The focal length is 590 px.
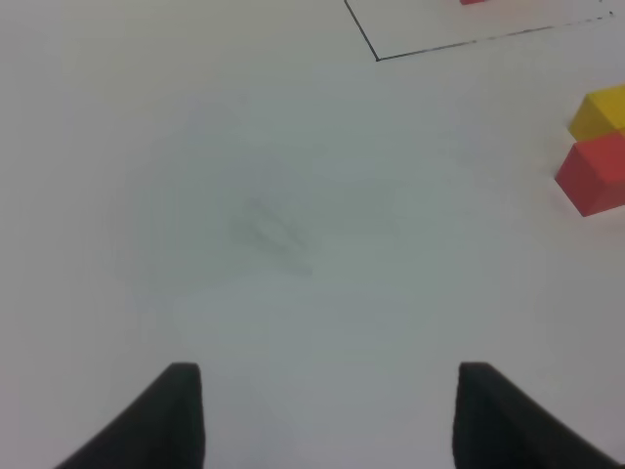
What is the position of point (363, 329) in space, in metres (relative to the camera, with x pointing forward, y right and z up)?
(0.381, 0.029, -0.059)

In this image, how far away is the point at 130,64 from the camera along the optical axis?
0.522m

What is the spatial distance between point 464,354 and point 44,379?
0.255m

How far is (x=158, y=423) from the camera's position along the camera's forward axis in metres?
0.094

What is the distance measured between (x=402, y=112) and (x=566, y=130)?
0.135 meters

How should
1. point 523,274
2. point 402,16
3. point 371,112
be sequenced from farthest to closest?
point 402,16, point 371,112, point 523,274

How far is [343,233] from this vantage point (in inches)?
16.71

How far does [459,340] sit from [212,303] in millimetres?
161

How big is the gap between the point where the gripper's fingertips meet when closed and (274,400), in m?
0.240

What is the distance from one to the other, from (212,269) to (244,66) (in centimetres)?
21.1

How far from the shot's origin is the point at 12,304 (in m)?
0.383

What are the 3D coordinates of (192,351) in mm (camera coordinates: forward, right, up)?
(368, -78, -70)

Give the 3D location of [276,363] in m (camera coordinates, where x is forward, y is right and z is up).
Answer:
(0.366, -0.025, -0.077)

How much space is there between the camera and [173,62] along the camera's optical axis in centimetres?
52.6

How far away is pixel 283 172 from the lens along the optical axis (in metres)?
0.456

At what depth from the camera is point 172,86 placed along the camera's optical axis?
508 mm

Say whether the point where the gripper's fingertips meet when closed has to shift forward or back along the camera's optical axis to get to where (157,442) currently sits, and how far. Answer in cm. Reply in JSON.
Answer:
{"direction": "back", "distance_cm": 3.2}

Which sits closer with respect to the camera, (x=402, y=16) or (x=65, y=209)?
(x=65, y=209)

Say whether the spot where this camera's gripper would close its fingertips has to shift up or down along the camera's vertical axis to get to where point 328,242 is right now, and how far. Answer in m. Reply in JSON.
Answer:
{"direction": "up", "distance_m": 0.027}

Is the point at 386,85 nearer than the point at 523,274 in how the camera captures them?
No

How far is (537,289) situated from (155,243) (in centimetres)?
26.4

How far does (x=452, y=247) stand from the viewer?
0.420 meters

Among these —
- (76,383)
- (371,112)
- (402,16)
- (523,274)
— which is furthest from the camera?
(402,16)

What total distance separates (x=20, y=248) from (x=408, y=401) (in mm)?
277

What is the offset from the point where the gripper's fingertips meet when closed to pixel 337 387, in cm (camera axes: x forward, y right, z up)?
(23.4, 0.8, -6.0)

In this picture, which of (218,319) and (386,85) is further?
(386,85)

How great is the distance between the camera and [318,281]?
400 mm
